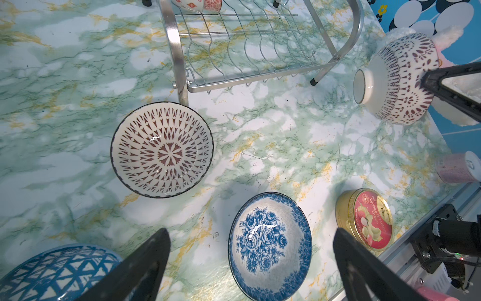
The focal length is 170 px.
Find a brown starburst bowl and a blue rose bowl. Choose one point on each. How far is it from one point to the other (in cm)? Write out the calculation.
Brown starburst bowl: pixel (162, 142), depth ≈ 25.0 cm
Blue rose bowl: pixel (269, 249), depth ≈ 26.0 cm
Offset across the image ≈ 22.2 cm
Depth offset = 26.0 - 25.0 = 1.0 cm
Distance = √(offset across the image² + depth offset²) = √(22.2² + 1.0²) = 22.2 cm
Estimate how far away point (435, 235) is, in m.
0.384
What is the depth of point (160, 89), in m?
0.289
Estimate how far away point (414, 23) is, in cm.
61.2
